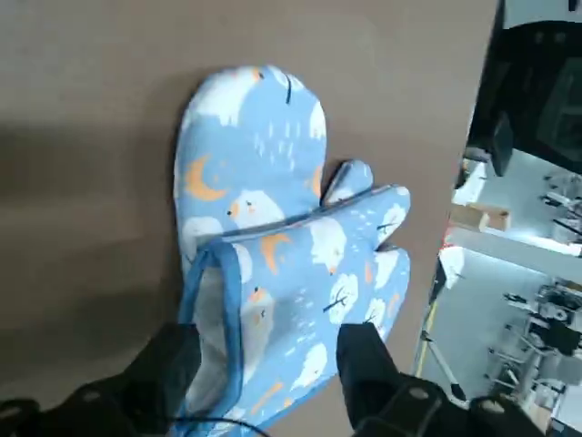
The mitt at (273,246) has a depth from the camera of 19 cm.
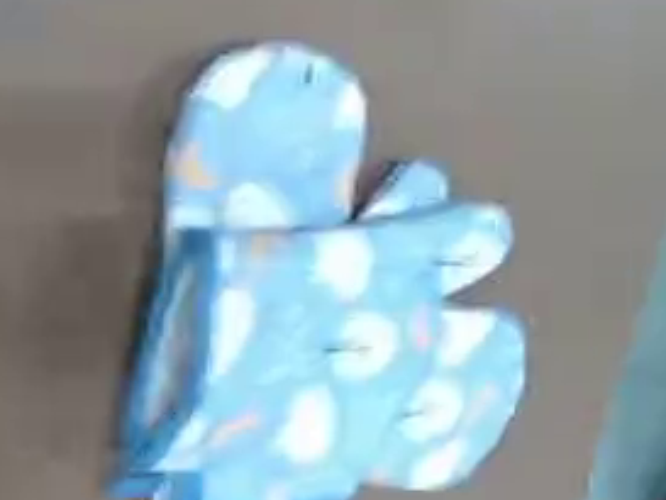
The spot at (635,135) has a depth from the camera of 63 cm.
